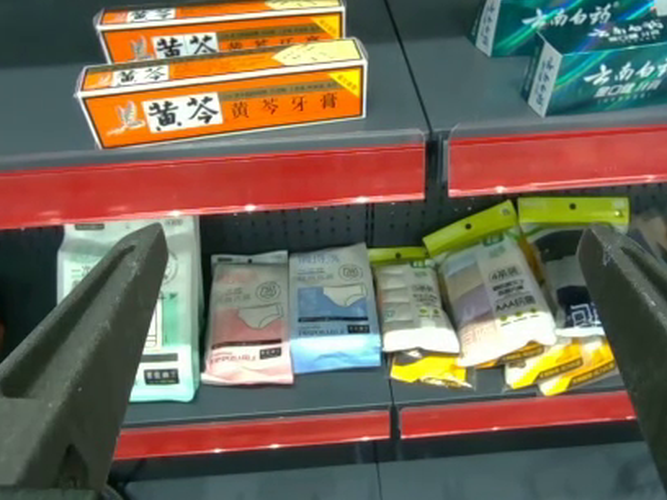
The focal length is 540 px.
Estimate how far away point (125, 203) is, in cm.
36.9
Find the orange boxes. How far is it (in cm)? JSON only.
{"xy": [224, 95], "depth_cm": 35.0}
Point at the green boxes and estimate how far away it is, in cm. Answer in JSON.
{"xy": [625, 31], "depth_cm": 36.3}
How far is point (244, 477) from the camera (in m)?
0.998
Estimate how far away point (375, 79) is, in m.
0.421
